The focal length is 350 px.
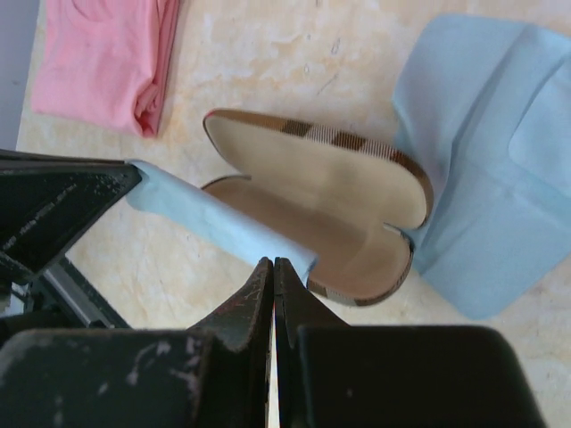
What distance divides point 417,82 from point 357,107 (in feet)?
0.130

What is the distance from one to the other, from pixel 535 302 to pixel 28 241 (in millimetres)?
266

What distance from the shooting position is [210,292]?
0.995ft

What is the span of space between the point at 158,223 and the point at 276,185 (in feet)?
0.490

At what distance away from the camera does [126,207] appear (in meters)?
0.375

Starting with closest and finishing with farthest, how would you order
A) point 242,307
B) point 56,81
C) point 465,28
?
point 242,307, point 465,28, point 56,81

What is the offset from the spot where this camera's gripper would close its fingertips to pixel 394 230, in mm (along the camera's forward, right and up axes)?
(58, 68, 12)

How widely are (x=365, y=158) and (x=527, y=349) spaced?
5.04 inches

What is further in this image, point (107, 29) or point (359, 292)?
point (107, 29)

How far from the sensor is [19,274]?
0.181 metres

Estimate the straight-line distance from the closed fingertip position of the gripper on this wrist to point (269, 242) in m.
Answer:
0.038

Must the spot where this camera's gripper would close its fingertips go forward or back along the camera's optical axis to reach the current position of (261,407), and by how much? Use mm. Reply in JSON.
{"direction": "back", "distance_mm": 84}

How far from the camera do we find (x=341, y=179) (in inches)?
8.31

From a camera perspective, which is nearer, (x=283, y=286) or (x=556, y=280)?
(x=283, y=286)

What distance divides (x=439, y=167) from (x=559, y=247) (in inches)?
2.72

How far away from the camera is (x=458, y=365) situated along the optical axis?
0.105ft

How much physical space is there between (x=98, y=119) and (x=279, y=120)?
0.253m

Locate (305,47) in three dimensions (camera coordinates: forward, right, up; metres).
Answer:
(0.250, 0.014, 0.122)

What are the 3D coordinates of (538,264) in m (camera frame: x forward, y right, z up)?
(0.173, 0.127, -0.024)

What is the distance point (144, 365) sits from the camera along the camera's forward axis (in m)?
0.032

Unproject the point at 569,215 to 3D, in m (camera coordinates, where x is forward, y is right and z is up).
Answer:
(0.165, 0.136, 0.001)

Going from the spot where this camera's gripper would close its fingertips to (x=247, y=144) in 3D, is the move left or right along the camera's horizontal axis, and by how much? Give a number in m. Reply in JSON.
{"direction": "left", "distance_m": 0.022}

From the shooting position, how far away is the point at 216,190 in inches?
10.42

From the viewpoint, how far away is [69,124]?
0.447 metres

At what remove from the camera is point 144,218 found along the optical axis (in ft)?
1.169

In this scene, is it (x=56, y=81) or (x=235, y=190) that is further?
(x=56, y=81)

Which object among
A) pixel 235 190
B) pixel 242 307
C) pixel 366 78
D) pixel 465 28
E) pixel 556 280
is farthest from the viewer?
pixel 235 190
